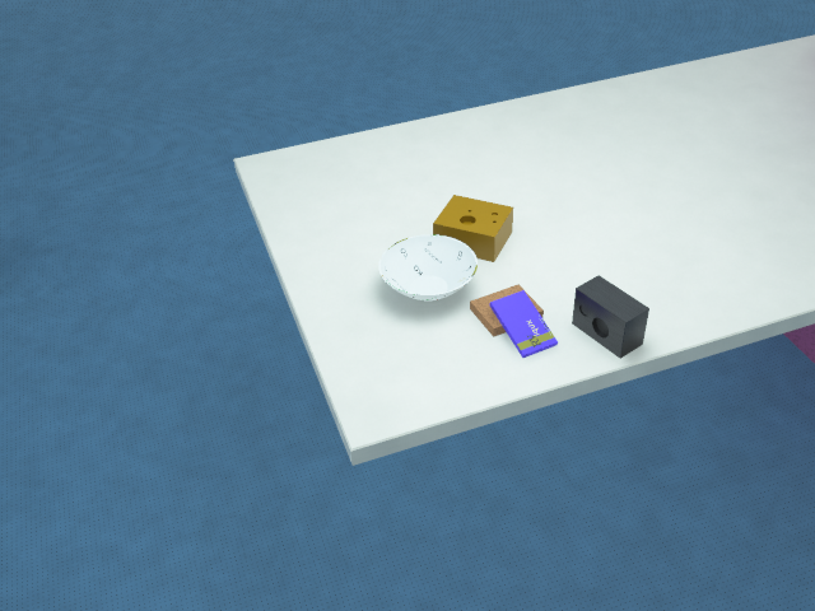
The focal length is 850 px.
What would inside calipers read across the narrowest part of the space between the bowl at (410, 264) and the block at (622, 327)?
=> 5.4 in
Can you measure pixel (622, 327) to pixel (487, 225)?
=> 10.8 in
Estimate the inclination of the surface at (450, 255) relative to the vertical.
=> 43°
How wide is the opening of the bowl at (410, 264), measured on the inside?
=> 5.1 in
